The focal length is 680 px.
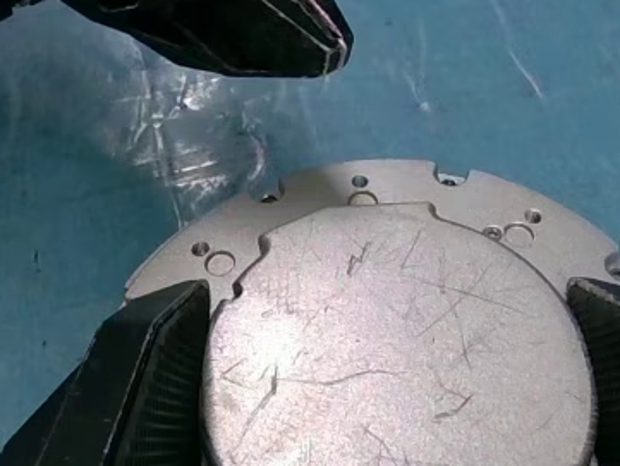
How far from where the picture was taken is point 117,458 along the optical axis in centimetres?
6.4

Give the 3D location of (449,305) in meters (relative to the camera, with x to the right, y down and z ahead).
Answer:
(0.019, 0.010, 0.095)

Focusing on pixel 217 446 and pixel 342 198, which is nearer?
pixel 217 446

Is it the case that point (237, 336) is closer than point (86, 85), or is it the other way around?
point (237, 336)

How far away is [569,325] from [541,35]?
137 millimetres

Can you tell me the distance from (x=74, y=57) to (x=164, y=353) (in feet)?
0.49

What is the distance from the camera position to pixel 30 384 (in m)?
0.14

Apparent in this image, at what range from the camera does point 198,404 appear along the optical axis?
0.294 feet

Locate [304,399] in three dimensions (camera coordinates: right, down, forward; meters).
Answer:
(-0.001, 0.021, 0.086)

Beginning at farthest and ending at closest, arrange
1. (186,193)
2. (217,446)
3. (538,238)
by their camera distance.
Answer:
1. (186,193)
2. (538,238)
3. (217,446)

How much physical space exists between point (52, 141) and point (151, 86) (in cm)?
3.2

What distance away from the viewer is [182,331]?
87 mm

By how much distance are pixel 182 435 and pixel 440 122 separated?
12.4 centimetres

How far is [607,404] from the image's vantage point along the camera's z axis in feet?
0.29

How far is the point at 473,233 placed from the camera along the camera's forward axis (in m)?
0.10

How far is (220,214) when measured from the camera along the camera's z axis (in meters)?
0.12

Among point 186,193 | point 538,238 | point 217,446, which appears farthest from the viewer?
point 186,193

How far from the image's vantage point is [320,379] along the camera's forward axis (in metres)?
0.09

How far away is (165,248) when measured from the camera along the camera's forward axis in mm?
110

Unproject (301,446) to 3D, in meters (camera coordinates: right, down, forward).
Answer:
(-0.001, 0.026, 0.082)

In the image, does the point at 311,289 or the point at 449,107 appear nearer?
the point at 311,289

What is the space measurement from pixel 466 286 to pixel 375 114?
0.315 ft
